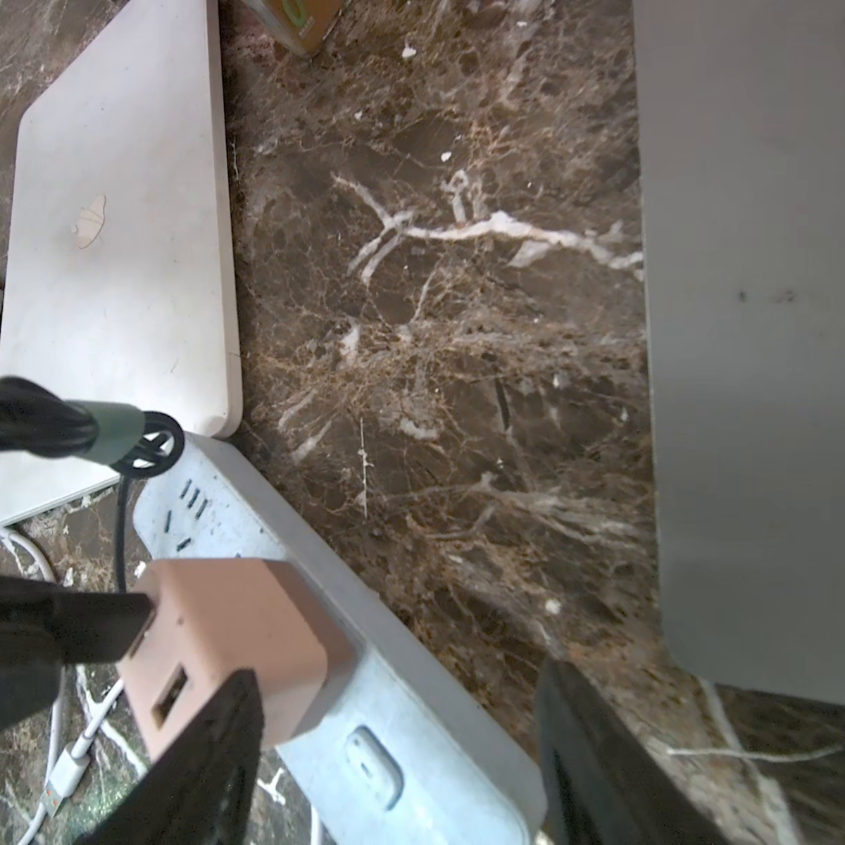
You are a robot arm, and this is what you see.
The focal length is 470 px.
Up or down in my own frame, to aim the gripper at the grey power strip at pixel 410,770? Down.
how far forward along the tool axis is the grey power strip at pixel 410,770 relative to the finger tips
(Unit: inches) 0.2 inches.
